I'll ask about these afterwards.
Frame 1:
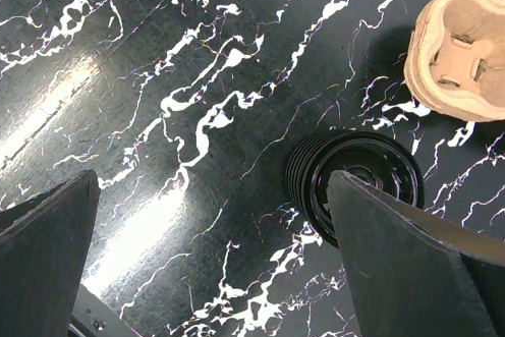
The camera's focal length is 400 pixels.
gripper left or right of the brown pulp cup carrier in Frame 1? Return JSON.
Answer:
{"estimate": "left"}
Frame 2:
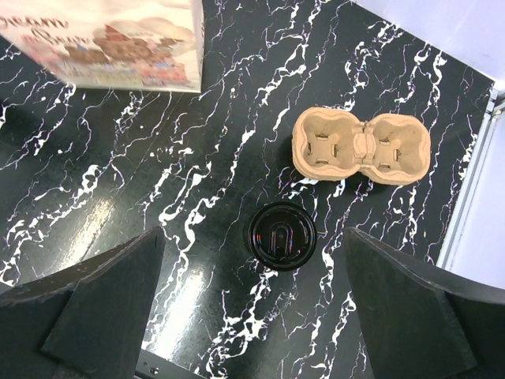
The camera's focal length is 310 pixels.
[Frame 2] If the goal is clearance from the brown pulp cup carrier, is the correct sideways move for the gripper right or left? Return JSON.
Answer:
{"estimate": "left"}
